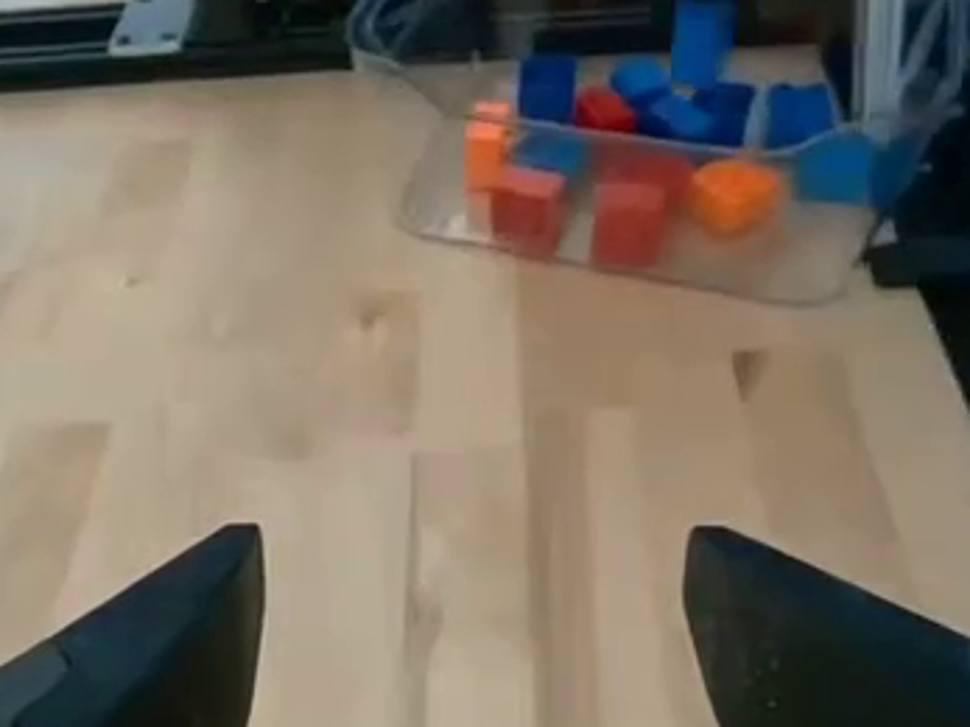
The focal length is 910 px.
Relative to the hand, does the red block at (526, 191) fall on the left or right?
right

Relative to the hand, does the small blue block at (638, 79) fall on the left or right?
right

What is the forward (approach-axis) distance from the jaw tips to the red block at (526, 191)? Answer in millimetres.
367 mm

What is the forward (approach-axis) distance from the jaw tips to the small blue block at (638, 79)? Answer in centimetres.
42.7 cm

